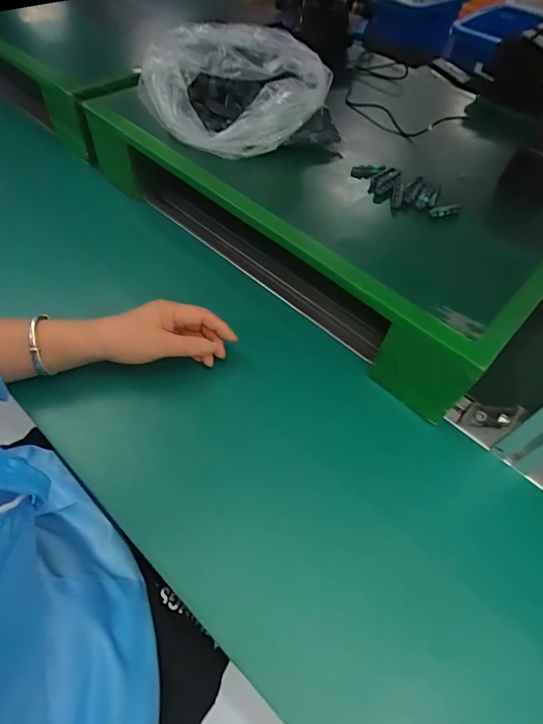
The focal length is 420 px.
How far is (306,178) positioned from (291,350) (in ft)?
0.689

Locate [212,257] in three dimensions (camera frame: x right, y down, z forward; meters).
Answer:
(-0.080, -0.141, 0.565)

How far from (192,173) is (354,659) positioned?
56.3cm

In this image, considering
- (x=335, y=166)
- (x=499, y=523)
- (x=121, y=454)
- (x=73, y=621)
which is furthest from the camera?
(x=335, y=166)

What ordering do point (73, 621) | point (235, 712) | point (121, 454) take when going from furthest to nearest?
point (235, 712), point (121, 454), point (73, 621)

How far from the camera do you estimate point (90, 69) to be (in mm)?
1168

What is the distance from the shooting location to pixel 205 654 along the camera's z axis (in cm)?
43.1

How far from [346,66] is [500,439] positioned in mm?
687

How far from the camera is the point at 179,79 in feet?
1.733

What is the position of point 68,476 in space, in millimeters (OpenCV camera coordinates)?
(-212, 119, 435)

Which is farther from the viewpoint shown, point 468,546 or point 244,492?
point 244,492

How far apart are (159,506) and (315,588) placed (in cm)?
19.4

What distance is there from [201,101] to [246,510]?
0.522 metres

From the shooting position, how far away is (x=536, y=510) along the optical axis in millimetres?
398

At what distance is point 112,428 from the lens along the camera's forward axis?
456 mm

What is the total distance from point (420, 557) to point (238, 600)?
7.95 inches

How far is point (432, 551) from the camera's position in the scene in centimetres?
42.6

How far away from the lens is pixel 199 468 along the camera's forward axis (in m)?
0.474

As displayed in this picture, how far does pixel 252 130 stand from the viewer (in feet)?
1.571

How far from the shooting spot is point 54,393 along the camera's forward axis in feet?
1.424

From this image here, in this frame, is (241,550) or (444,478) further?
(241,550)

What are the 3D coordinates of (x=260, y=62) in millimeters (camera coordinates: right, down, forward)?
(-15, -387, 540)

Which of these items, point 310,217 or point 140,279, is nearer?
point 310,217
